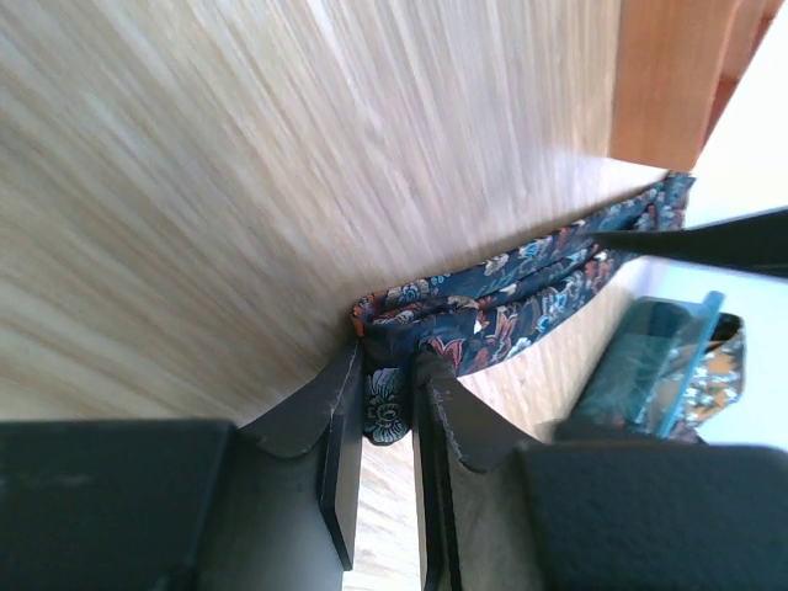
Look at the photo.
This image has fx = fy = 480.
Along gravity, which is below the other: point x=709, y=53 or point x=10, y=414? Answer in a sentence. It's point x=10, y=414.
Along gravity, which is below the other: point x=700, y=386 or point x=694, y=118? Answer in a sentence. It's point x=694, y=118.
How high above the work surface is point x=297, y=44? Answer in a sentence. Its height is 0.0 inches.
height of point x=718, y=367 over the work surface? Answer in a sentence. It's 4.2 inches up.
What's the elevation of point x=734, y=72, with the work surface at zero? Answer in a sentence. Its height is 1.7 inches.
